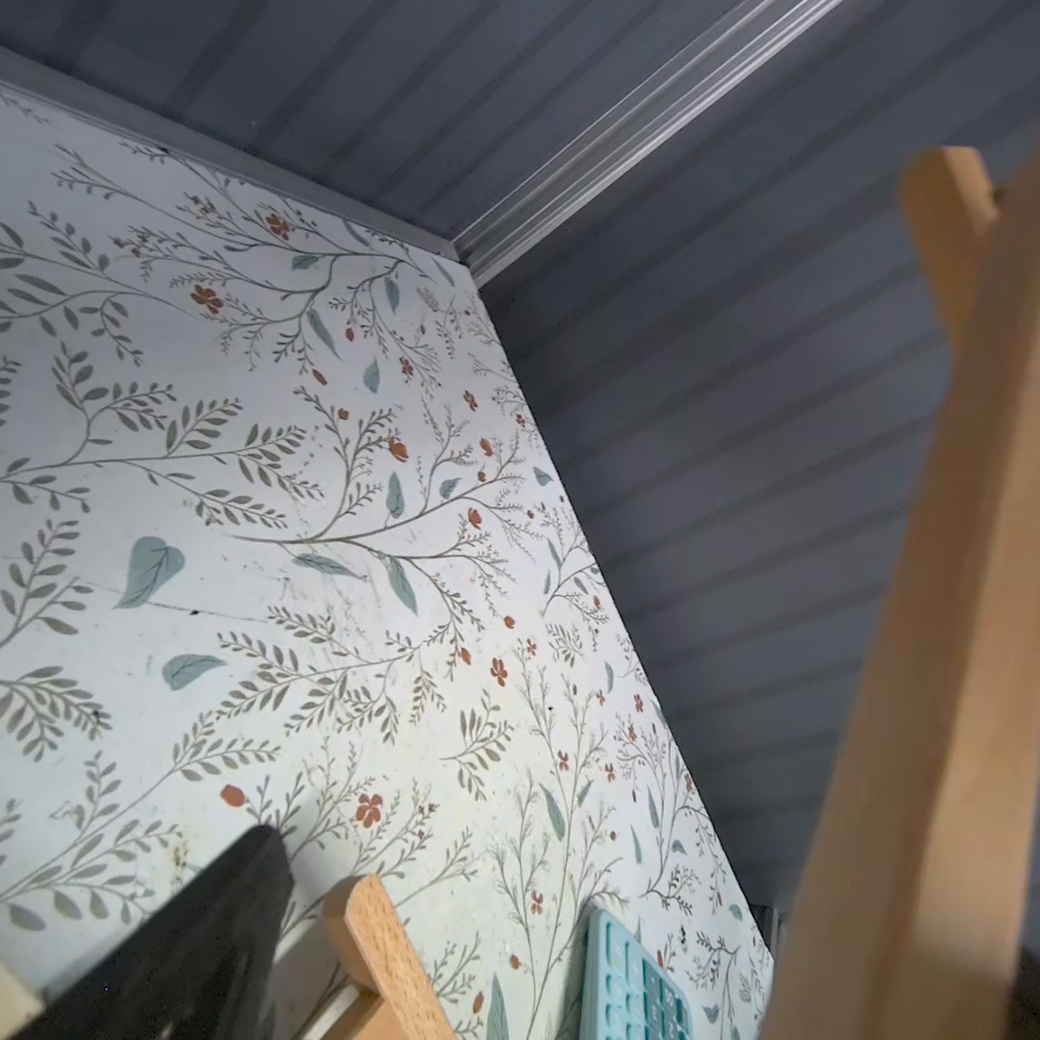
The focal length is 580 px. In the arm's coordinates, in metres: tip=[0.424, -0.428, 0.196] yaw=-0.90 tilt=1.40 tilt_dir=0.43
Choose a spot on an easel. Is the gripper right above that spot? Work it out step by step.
Easel: pixel (910, 842)
Spot straight below the gripper: (66, 989)
Offset right in the image ≈ -0.005 m, ignoring height (the point only appears right of the landing spot because of the viewpoint)
Offset up in the image ≈ -0.011 m, ignoring height (the point only appears above the landing spot because of the viewpoint)
Image right, in the arm's axes = (cos(yaw), sin(yaw)) = (cos(-0.90), sin(-0.90)) = (0.622, -0.783)
Image up, in the arm's axes = (-sin(yaw), cos(yaw)) = (0.783, 0.622)
Move = offset right * image right + offset up * image up = -0.005 * (0.622, -0.783) + (-0.011) * (0.783, 0.622) = (-0.012, -0.003) m
Target = tip + move = (0.424, -0.428) + (-0.012, -0.003) = (0.412, -0.431) m
Distance to move = sqrt((-0.012)^2 + (-0.003)^2) = 0.012 m
Lined up (within 0.02 m)? 0.012 < 0.02, so yes
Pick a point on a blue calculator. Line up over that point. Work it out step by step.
Blue calculator: pixel (633, 998)
Spot straight below the gripper: (66, 989)
Offset right in the image ≈ 0.290 m
Offset up in the image ≈ 0.033 m
Image right, in the arm's axes = (cos(yaw), sin(yaw)) = (cos(-0.90), sin(-0.90)) = (0.622, -0.783)
Image up, in the arm's axes = (-sin(yaw), cos(yaw)) = (0.783, 0.622)
Move = offset right * image right + offset up * image up = 0.290 * (0.622, -0.783) + 0.033 * (0.783, 0.622) = (0.206, -0.207) m
Target = tip + move = (0.424, -0.428) + (0.206, -0.207) = (0.630, -0.635) m
Distance to move = sqrt(0.206^2 + (-0.207)^2) = 0.292 m
Lined up to begin with (within 0.02 m)? 0.292 >= 0.02, so no
